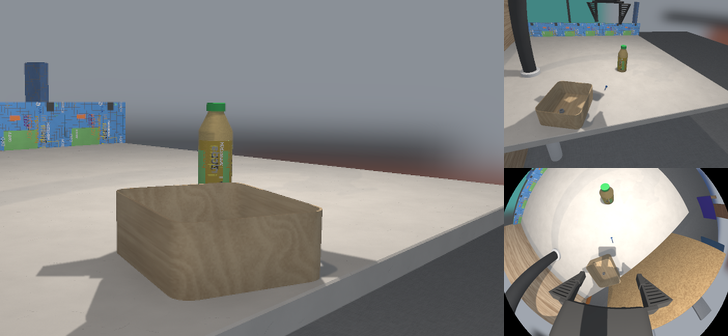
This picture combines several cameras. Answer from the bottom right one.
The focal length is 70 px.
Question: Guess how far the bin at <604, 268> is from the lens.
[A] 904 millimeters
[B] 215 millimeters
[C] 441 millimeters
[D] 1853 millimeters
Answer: [C]

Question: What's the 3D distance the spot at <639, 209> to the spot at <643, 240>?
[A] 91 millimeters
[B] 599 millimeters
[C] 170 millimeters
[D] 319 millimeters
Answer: [C]

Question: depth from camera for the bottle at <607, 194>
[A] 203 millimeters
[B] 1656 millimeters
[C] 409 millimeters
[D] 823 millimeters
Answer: [A]

